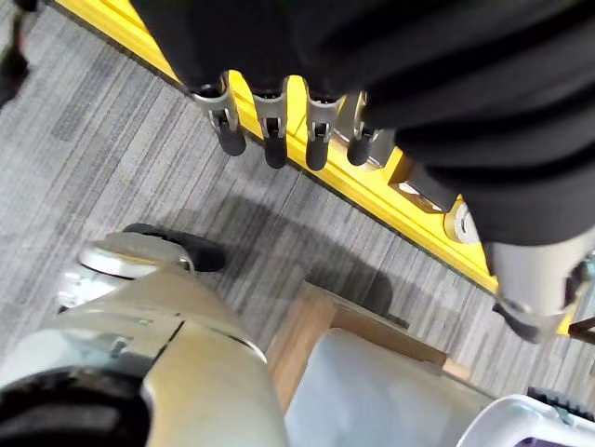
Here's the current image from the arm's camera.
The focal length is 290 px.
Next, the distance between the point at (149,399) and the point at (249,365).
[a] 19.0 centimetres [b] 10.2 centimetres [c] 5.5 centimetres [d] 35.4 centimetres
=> c
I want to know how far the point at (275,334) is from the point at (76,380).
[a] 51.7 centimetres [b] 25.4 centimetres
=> a
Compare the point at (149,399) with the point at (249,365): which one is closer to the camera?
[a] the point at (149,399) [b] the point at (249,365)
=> a
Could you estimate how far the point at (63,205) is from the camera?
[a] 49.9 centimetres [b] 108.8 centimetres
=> a
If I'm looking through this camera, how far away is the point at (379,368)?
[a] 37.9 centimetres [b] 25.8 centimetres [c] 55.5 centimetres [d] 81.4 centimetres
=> a
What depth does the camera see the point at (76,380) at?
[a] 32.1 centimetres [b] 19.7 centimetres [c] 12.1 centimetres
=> c
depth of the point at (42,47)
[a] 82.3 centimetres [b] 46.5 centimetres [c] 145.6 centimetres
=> b
